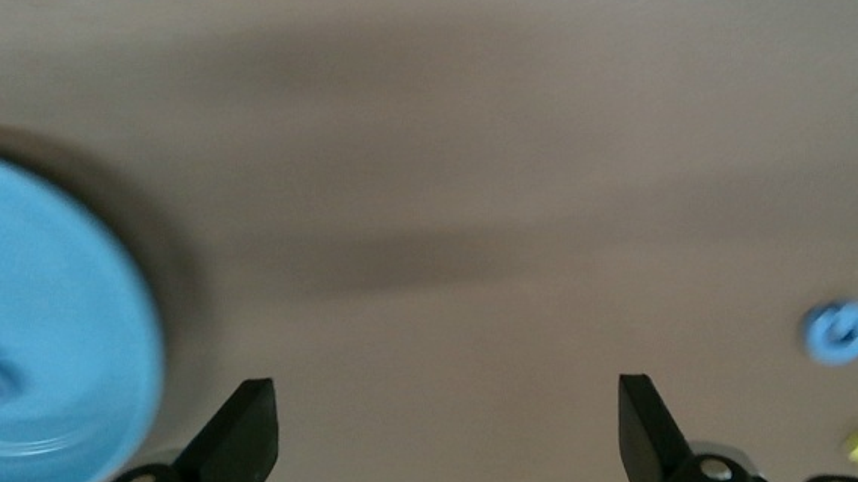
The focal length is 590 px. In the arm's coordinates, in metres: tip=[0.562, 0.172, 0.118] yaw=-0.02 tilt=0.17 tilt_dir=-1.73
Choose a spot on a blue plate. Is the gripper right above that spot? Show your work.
Blue plate: pixel (61, 331)
Spot straight below the gripper: (467, 228)
Gap right in the image ≈ -0.204 m
Gap up in the image ≈ -0.052 m
Image right, in the arm's axes = (cos(yaw), sin(yaw)) = (cos(-0.02), sin(-0.02)) = (1.000, -0.020)
Image up, in the arm's axes = (-sin(yaw), cos(yaw)) = (0.020, 1.000)
Move = gap right × image right + gap up × image up = -0.204 × (1.000, -0.020) + (-0.052) × (0.020, 1.000) = (-0.205, -0.048) m
New position = tip + move = (0.562, 0.172) + (-0.205, -0.048) = (0.357, 0.124) m
Distance to move = √((-0.205)² + (-0.048)²) = 0.211 m
Lined up (within 0.02 m)? 0.211 ≥ 0.02, so no
